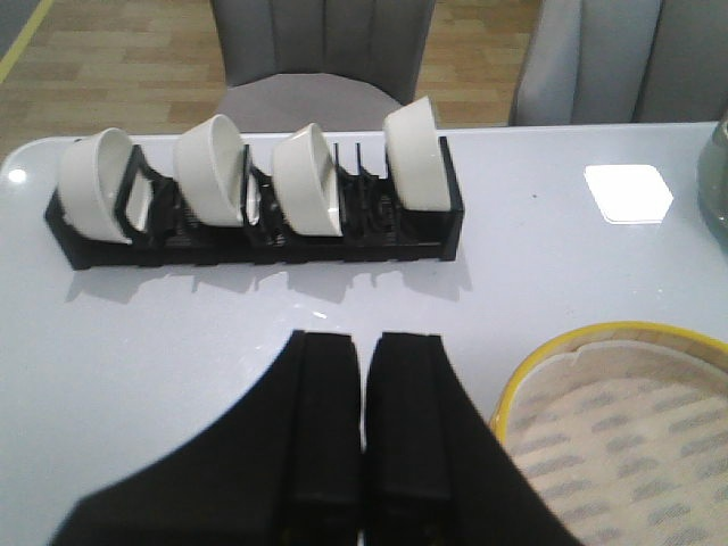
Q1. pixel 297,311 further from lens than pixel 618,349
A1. Yes.

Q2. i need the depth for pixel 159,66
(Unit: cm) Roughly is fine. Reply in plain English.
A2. Along the camera's viewing axis, pixel 159,66 is 236 cm out.

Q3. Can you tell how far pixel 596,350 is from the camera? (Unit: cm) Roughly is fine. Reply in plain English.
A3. The depth of pixel 596,350 is 40 cm.

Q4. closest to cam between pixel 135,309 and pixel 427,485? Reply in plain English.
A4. In the depth comparison of pixel 135,309 and pixel 427,485, the closer one is pixel 427,485.

